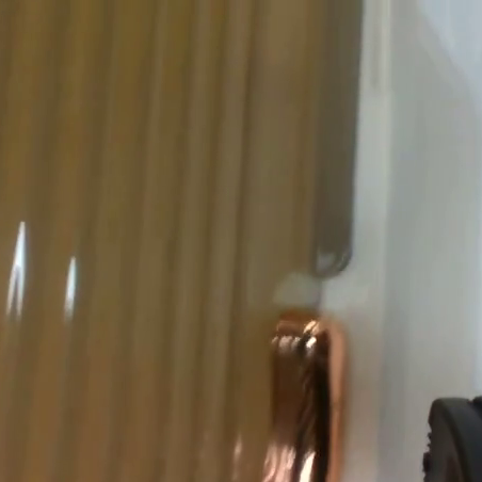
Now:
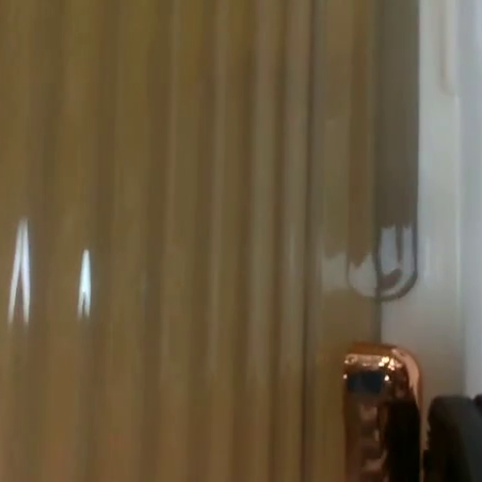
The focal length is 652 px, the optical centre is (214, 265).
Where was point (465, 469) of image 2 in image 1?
on the gripper
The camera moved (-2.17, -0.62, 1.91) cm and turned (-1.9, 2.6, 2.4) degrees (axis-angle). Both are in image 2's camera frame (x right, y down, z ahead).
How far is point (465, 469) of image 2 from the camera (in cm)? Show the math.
Match in image 1: it moves with the camera, so can't triangulate
Depth ≈ 9.3 cm
